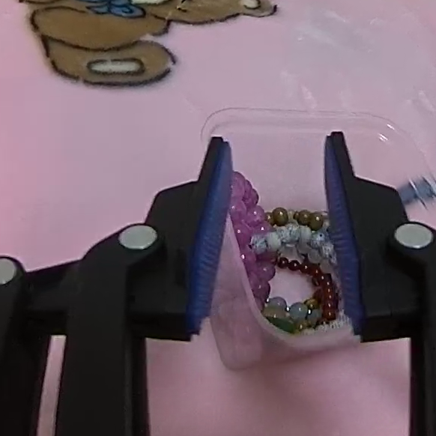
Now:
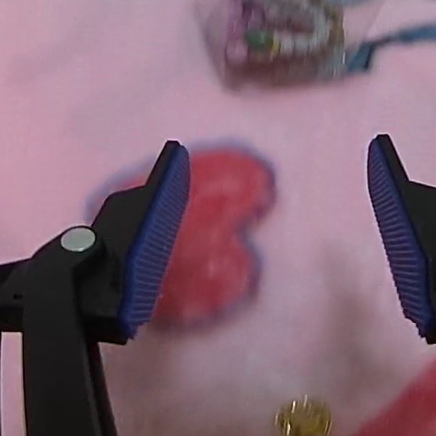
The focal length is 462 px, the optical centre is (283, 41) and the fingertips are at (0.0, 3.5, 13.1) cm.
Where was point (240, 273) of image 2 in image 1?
out of view
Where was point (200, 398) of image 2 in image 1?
out of view
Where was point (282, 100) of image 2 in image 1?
[295, 383]
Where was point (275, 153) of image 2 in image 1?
out of view
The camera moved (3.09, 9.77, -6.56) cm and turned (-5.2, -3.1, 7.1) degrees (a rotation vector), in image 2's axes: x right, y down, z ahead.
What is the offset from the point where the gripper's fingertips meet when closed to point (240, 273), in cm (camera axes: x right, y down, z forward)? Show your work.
In image 1: out of view, so can't triangulate
Estimated depth ≈ 15.1 cm
Right of the camera ≈ -1.5 cm
Down from the camera ≈ 8.4 cm
From the fingertips = (right, down, depth) - fingertips = (-1.5, 8.4, 15.1) - (0.0, 3.5, 13.1) = (-1.5, 4.9, 2.0) cm
If I closed now, would that point be between the fingertips? no
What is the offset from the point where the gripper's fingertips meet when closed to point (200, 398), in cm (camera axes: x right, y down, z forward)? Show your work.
In image 1: out of view, so can't triangulate
Estimated depth ≈ 11.3 cm
Right of the camera ≈ -2.6 cm
Down from the camera ≈ 11.4 cm
From the fingertips = (right, down, depth) - fingertips = (-2.6, 11.4, 11.3) - (0.0, 3.5, 13.1) = (-2.6, 7.9, -1.8) cm
If I closed now, would that point be between the fingertips? no
